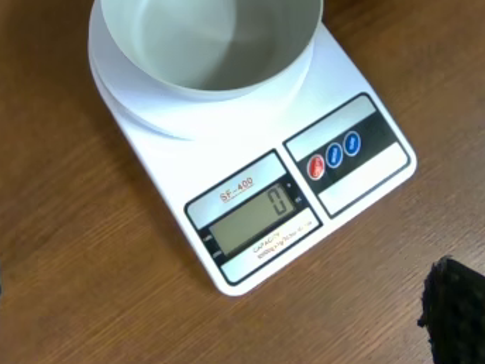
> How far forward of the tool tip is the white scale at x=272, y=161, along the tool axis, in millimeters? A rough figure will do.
Around 173 millimeters.
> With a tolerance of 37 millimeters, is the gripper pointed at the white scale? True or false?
False.
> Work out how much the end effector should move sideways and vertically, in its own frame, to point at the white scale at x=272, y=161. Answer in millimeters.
34 millimeters right; 76 millimeters down.
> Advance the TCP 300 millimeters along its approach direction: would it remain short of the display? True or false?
False.
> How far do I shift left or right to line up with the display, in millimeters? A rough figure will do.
28 millimeters right.
